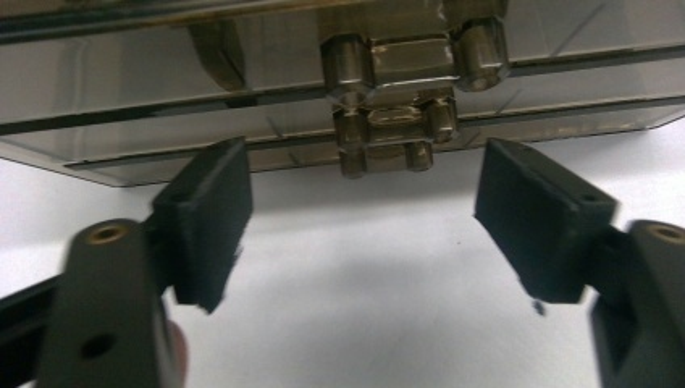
Input: From where the camera is, is the spot at 309,134 the more distant one compared to the spot at 529,322? Return a boolean.
Output: False
Input: Checking: how far is the spot at 598,156 from my camera right now in millimetres? Just the number.
Output: 149
Input: Which one is more distant from the lens: the spot at 37,67 or the spot at 259,104?
Output: spot at 259,104
Input: Depth to the spot at 428,31, please. (in millimetres) Just the number.
Output: 67
Input: Work out how far the spot at 632,49 is from the camera's viewpoint. (in millimetres) Just the number.
Output: 82
Input: How far is the spot at 428,31 from the spot at 259,104 in millimetres? Just the number.
Output: 42
Input: How far from the spot at 309,134 is the spot at 632,49 in millimetres? Just the number.
Output: 88
